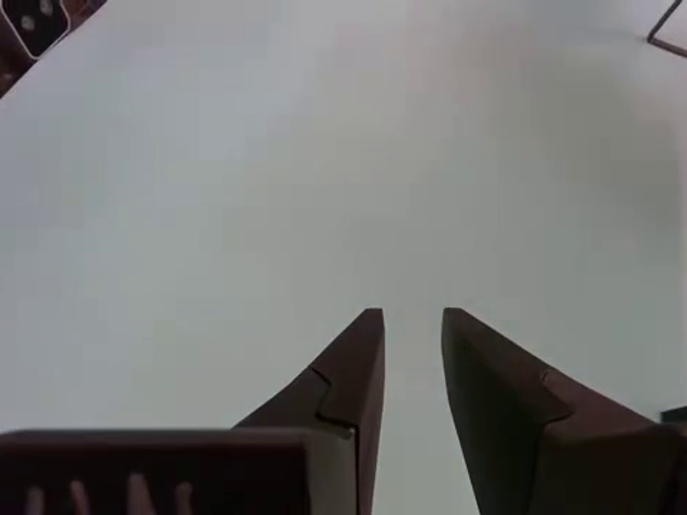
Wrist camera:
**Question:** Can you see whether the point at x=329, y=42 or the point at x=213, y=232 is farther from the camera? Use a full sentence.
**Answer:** Between the point at x=329, y=42 and the point at x=213, y=232, the more distant from the lens is the point at x=329, y=42.

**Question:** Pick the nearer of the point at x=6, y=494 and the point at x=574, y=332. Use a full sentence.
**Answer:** For the point at x=6, y=494 versus the point at x=574, y=332, closer to the camera is the point at x=6, y=494.

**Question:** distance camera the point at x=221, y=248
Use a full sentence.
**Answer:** From the viewpoint of this photo, the point at x=221, y=248 is 28.6 cm away.

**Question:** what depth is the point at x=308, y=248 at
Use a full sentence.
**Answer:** From the lens, the point at x=308, y=248 is about 29.5 cm away.

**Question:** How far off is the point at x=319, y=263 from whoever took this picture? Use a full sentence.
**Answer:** The point at x=319, y=263 is at a depth of 29.2 cm.

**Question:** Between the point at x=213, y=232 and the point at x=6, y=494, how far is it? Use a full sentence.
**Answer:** Going straight from the point at x=6, y=494 to the point at x=213, y=232 covers 26.2 cm.

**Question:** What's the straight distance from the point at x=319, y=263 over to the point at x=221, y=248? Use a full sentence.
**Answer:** A string stretched from the point at x=319, y=263 to the point at x=221, y=248 would measure 6.0 cm.

